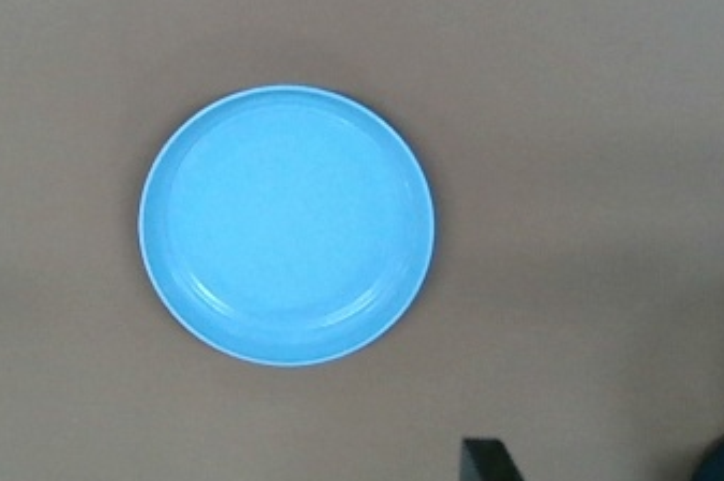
Q1. Would a ruler show the blue plate at (x=284, y=207) as wider than 10 inches? True or false?
A1. False.

Q2. what depth is the blue plate at (x=284, y=207) at
A2. 22.8 inches.

